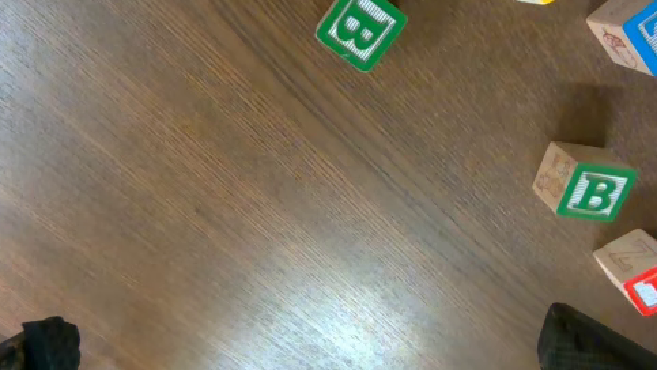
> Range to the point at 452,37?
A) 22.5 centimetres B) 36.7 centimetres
A) 22.5 centimetres
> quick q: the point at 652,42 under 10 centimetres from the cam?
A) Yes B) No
B) No
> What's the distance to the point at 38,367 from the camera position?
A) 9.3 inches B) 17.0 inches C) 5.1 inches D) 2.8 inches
D) 2.8 inches
